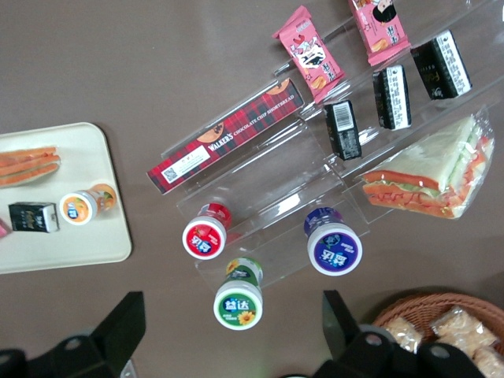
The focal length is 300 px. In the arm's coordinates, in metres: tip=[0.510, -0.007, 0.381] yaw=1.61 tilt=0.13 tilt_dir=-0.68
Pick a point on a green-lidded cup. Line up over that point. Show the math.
Green-lidded cup: at (238, 303)
Going straight down, the gripper lands at: (268, 171)
Offset right in the picture: about -0.025 m
Offset up in the picture: about -0.111 m
Picture right, in the arm's axes = (cos(yaw), sin(yaw)) = (cos(1.61), sin(1.61)) = (-0.039, 0.999)
Picture up, in the arm's axes = (-sin(yaw), cos(yaw)) = (-0.999, -0.039)
Move = offset right * picture right + offset up * picture up = -0.025 * (-0.039, 0.999) + (-0.111) * (-0.999, -0.039) = (0.112, -0.021) m
New position = tip + move = (0.510, -0.007) + (0.112, -0.021) = (0.622, -0.028) m
Length of the move = sqrt(0.112^2 + (-0.021)^2) = 0.114 m
Lined up before the move (within 0.02 m)? 0.114 >= 0.02, so no
